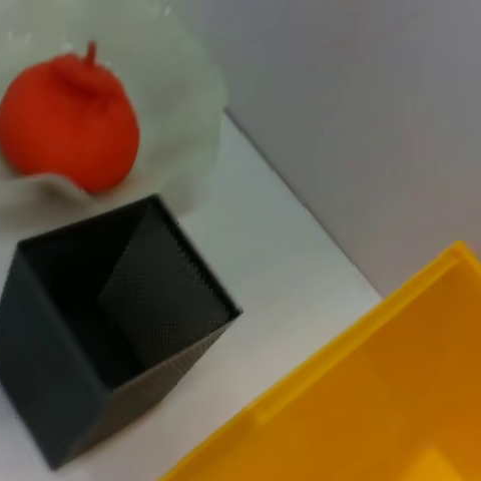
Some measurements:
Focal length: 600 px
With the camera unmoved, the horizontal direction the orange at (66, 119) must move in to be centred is right.
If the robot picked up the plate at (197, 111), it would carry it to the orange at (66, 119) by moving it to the left in the frame.
